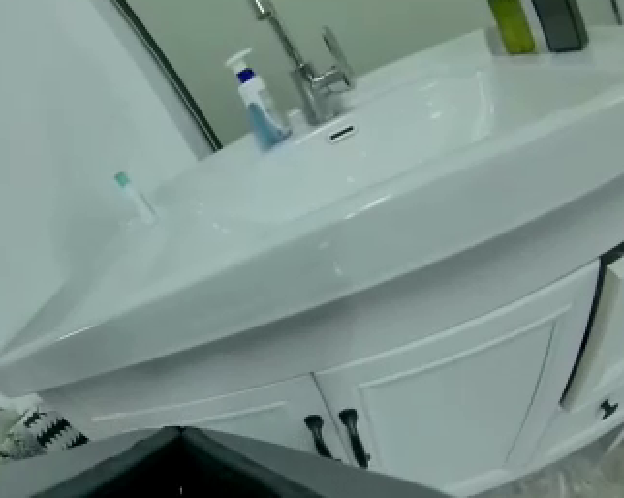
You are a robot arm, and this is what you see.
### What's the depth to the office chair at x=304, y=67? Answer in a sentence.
I don't see an office chair.

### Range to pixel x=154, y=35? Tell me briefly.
0.612 meters, roughly.

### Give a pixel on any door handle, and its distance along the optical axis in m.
x=355, y=440, 0.281 meters

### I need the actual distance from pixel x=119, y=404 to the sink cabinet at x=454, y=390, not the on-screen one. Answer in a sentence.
My estimate is 0.370 meters.

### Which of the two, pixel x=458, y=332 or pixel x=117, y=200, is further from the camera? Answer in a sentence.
The farther one is pixel x=117, y=200.

